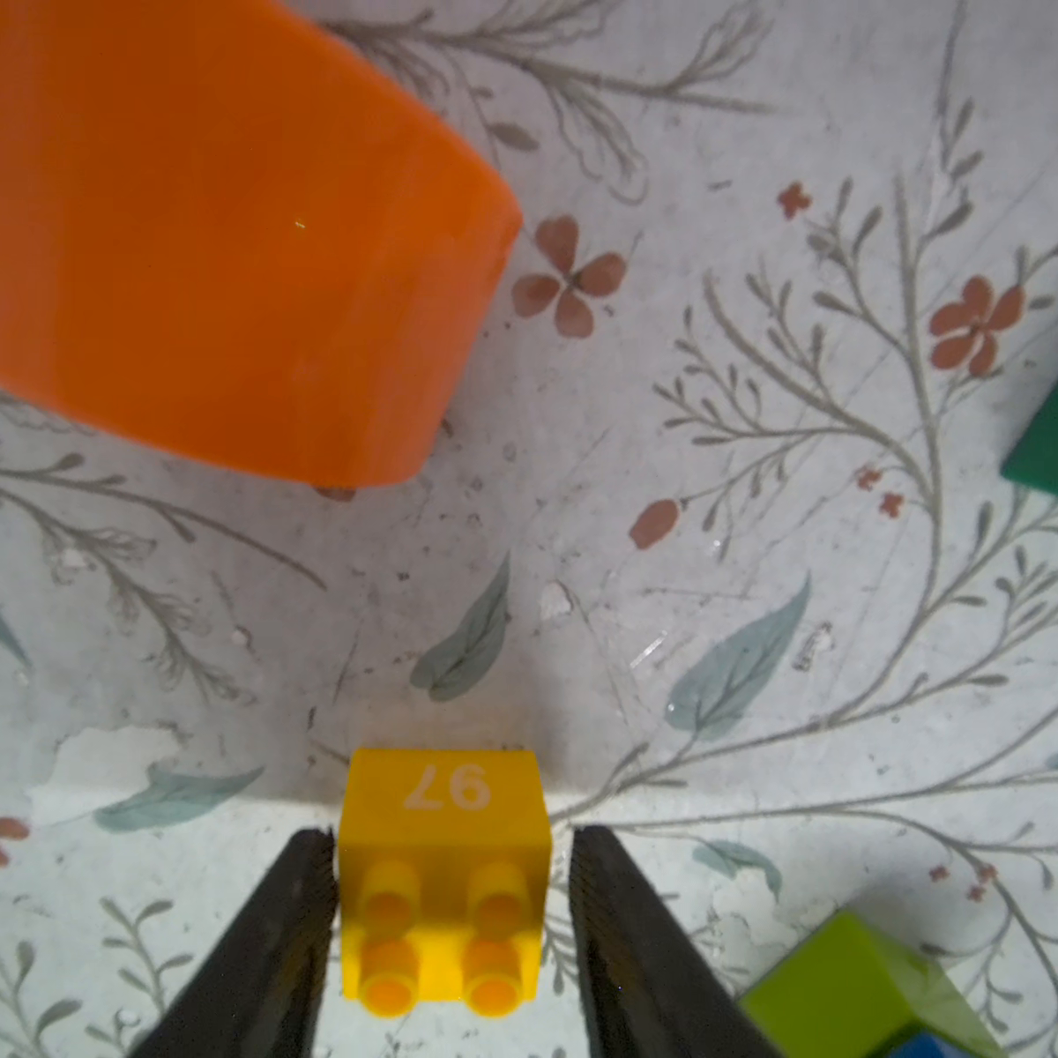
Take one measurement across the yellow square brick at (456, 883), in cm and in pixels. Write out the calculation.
Actual size ≈ 2.9 cm
Opposite edges: (339, 883), (547, 883)
Size in the image = 547 - 339 = 208 px
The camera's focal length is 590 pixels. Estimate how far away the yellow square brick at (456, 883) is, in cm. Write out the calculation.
Depth = focal length × actual size / size in the image = 590 × 2.9 / 208 = 8.2 cm
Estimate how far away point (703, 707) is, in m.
0.098
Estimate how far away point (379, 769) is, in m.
0.094
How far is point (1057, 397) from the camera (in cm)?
8.1
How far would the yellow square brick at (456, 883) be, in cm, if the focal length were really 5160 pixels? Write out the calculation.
Depth = focal length × actual size / size in the image = 5160 × 2.9 / 208 = 71.9 cm
